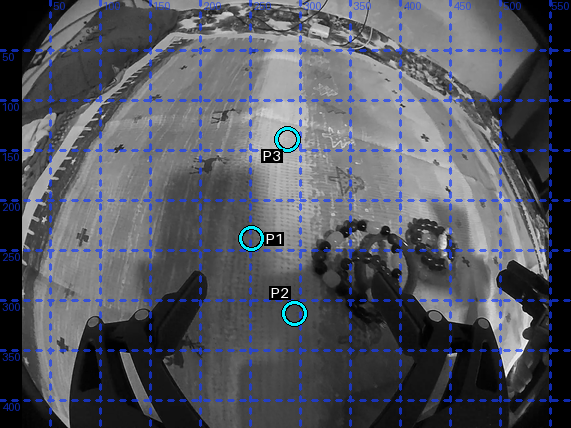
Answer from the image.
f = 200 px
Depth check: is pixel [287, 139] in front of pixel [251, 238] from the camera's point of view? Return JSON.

{"estimate": false}

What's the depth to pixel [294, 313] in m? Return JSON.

{"estimate_m": 0.139}

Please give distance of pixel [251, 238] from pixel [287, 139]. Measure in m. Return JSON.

{"estimate_m": 0.122}

